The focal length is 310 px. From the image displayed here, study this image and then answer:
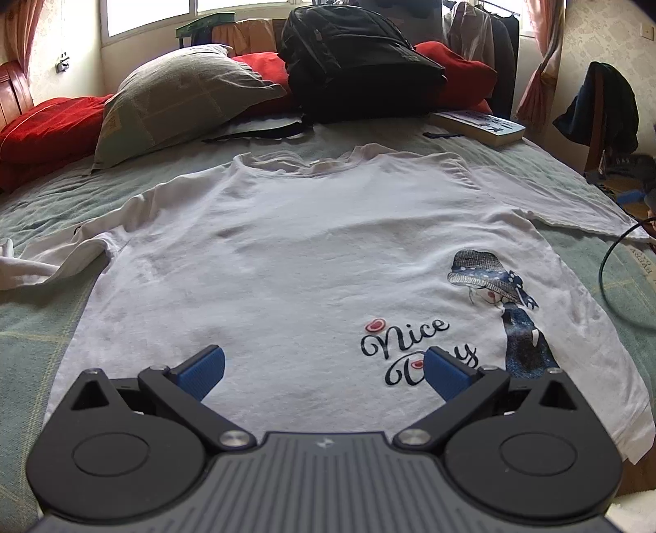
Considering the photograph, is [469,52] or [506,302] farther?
[469,52]

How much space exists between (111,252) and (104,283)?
4.0 centimetres

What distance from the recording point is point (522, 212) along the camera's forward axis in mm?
303

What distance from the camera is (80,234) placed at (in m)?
0.28

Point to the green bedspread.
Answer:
[37,336]

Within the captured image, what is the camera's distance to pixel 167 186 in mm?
326

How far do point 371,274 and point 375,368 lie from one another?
3.34 inches

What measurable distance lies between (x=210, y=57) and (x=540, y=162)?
0.83 m

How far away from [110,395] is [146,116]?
0.66 meters

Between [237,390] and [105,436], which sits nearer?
[105,436]

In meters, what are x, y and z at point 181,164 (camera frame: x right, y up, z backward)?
(-0.243, 0.192, -0.456)

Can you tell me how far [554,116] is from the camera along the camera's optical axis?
1305mm

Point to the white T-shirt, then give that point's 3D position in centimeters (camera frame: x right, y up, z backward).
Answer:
(312, 263), at (-1.0, 1.1, -24.8)

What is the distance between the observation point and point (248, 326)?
20.2 centimetres

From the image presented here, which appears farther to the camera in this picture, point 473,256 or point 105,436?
point 473,256

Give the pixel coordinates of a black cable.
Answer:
(600, 275)

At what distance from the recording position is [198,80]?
0.53m

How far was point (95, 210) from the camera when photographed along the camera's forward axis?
35.4cm

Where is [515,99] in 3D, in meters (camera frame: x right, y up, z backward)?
(1.342, 1.251, -1.567)

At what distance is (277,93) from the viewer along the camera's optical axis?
1.864 feet
